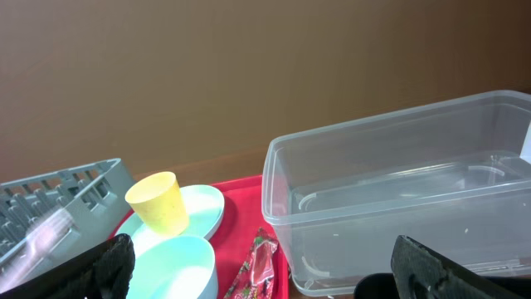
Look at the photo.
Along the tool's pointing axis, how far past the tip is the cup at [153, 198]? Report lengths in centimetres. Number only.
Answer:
23.2
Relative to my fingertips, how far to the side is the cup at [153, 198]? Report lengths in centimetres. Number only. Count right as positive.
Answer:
-15.0
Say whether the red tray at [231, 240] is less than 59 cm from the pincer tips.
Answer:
Yes
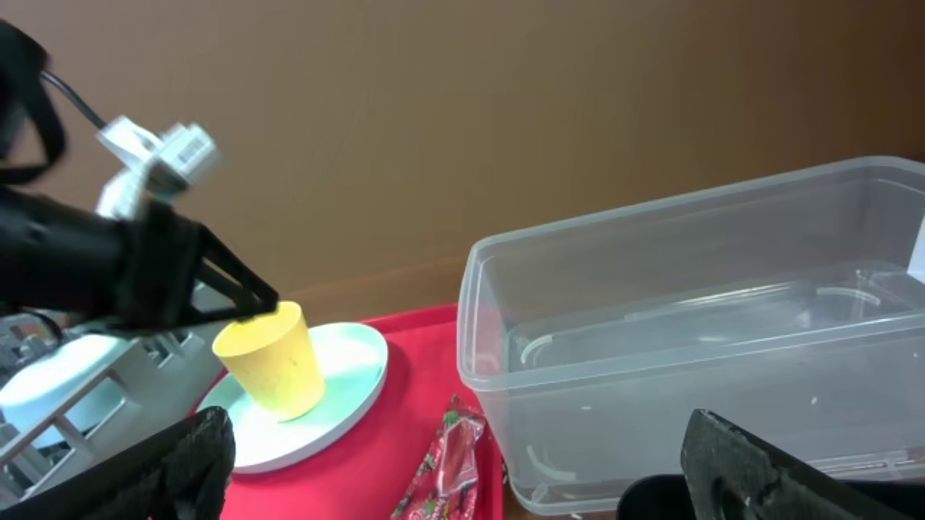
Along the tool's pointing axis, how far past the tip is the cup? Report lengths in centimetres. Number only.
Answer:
22.9
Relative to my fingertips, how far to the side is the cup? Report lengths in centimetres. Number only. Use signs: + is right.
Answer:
-15.4
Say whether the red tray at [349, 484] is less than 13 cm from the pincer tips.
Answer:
No
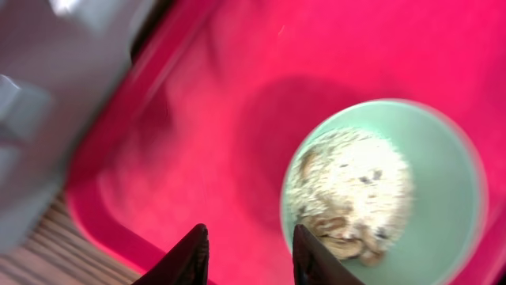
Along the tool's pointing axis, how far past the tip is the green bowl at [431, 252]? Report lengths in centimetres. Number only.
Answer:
5.5
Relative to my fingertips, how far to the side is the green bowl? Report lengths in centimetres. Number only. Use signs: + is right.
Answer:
12.3
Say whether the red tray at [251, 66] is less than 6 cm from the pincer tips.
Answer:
No
